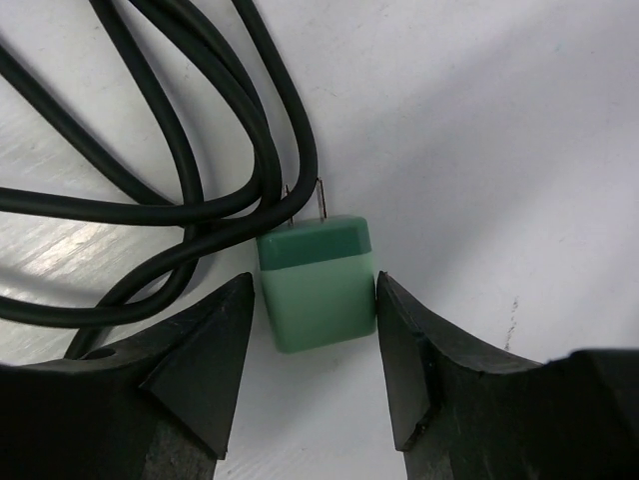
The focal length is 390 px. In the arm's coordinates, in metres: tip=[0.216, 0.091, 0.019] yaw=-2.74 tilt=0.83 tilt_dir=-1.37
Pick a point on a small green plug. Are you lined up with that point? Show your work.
Small green plug: pixel (318, 300)
Going straight down, the gripper lands at: (313, 286)
Offset right in the picture ≈ 0.000 m
Offset up in the picture ≈ -0.003 m
Picture right, in the arm's axes = (cos(yaw), sin(yaw)) = (cos(-2.74), sin(-2.74)) = (-0.920, -0.391)
Picture up, in the arm's axes = (-sin(yaw), cos(yaw)) = (0.391, -0.920)
Move = offset right × picture right + offset up × picture up = 0.000 × (-0.920, -0.391) + (-0.003) × (0.391, -0.920) = (-0.001, 0.003) m
Goal = tip + move = (0.216, 0.091) + (-0.001, 0.003) = (0.215, 0.094) m
Distance to move = √((-0.001)² + 0.003²) = 0.003 m
Lined up (within 0.02 m)? 0.003 < 0.02, so yes
